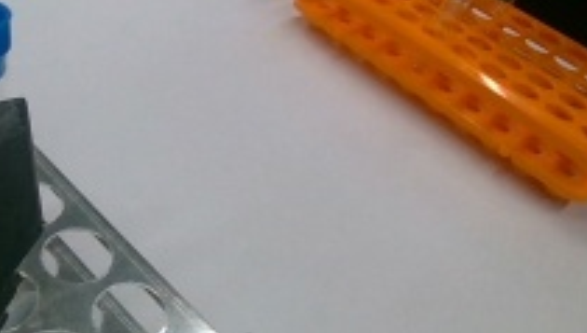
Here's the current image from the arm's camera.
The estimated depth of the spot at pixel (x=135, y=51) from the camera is 37.1 cm.
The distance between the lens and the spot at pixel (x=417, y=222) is 32.6 cm.
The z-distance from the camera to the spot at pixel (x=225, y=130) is 33.9 cm.
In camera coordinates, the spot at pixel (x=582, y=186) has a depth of 34.8 cm.
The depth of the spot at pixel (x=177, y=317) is 16.5 cm.
